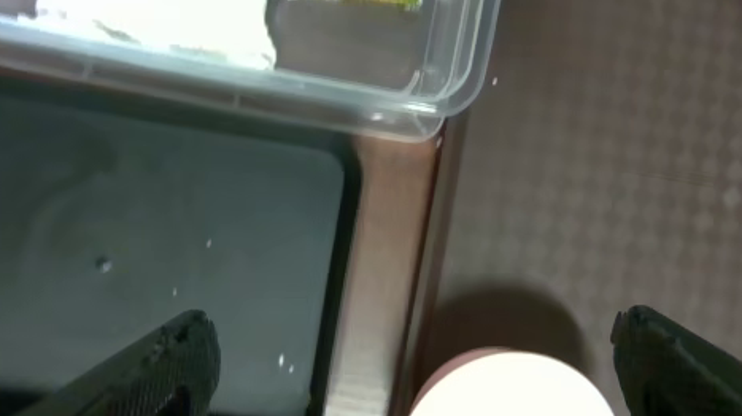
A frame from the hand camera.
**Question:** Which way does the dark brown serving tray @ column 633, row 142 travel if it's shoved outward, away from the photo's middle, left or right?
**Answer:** right

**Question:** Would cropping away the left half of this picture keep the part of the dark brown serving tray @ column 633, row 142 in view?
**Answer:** yes

